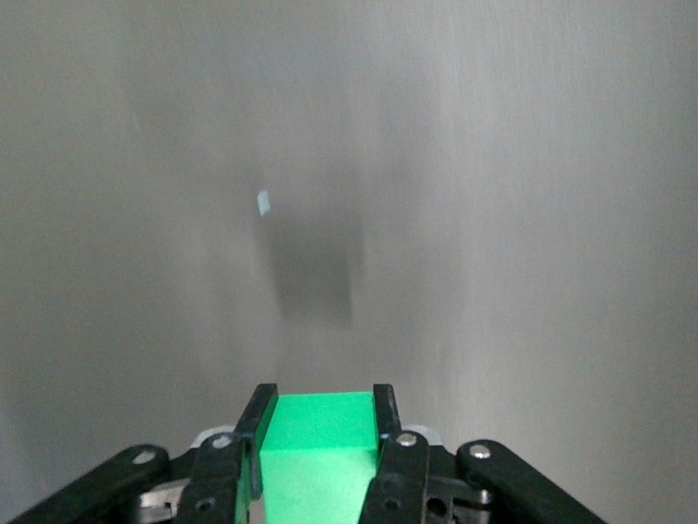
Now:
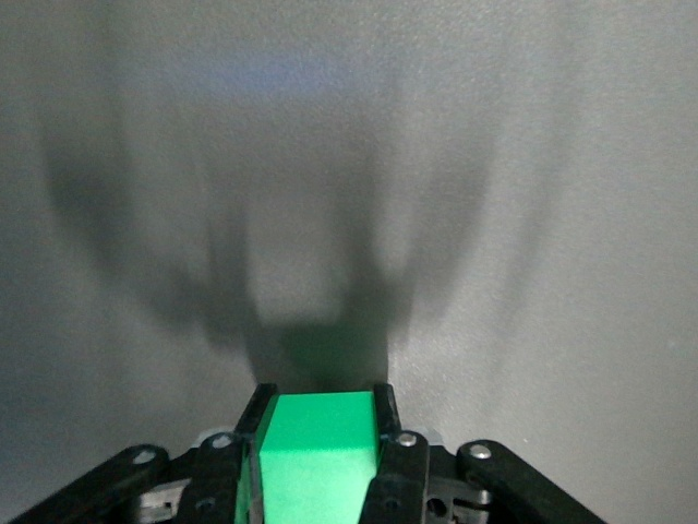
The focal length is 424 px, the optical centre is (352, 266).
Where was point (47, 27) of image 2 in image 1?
out of view
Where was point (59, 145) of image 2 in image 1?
out of view
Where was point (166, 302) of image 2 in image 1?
out of view
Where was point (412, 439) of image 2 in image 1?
on the gripper
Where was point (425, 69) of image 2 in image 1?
out of view
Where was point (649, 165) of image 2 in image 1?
out of view
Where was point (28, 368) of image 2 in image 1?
out of view
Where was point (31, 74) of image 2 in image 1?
out of view
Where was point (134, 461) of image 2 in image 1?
on the gripper
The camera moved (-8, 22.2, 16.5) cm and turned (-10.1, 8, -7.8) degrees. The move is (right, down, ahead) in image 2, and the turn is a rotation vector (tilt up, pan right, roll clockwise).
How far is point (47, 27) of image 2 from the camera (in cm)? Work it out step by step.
Match in image 1: out of view, so can't triangulate
Depth by eye ≈ 12.0 cm
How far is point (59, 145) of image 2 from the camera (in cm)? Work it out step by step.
Match in image 1: out of view, so can't triangulate
Depth by eye ≈ 13.2 cm
